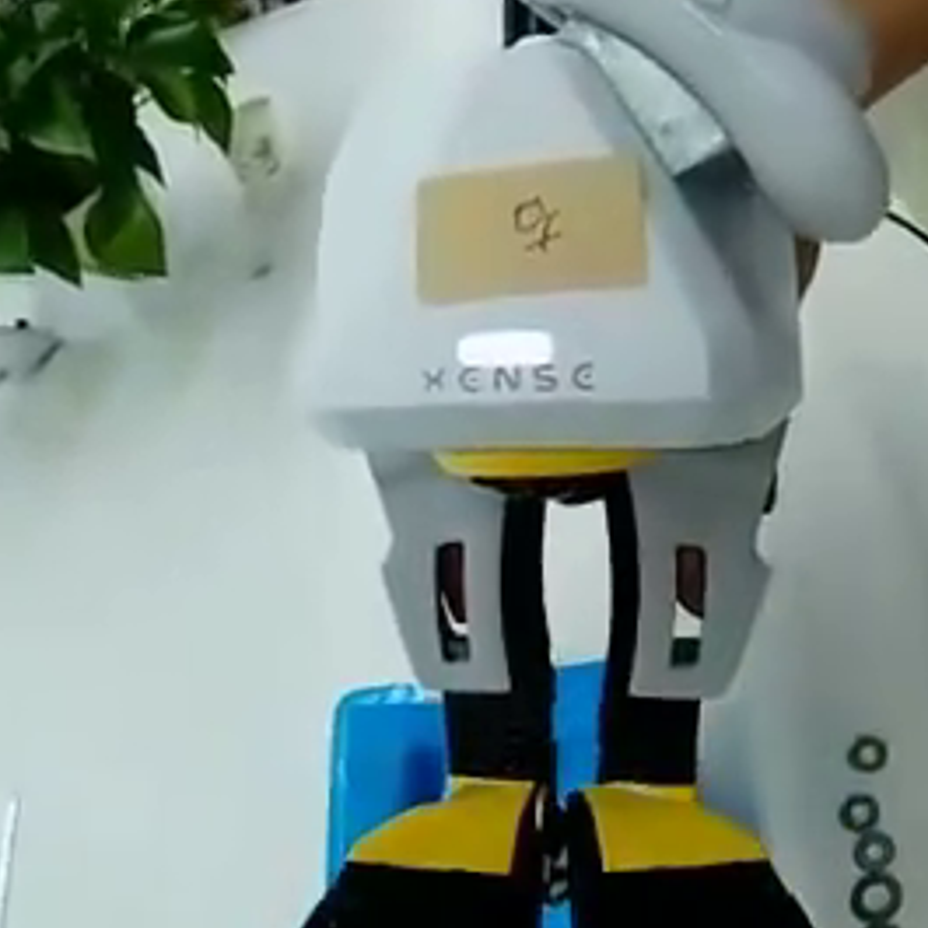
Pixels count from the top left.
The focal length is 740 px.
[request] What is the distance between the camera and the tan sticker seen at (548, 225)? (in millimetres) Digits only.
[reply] 75
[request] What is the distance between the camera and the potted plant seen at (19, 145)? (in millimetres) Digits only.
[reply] 342
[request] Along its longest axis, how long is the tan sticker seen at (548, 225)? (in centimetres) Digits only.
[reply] 2.4
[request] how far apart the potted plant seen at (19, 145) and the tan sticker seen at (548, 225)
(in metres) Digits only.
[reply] 0.455
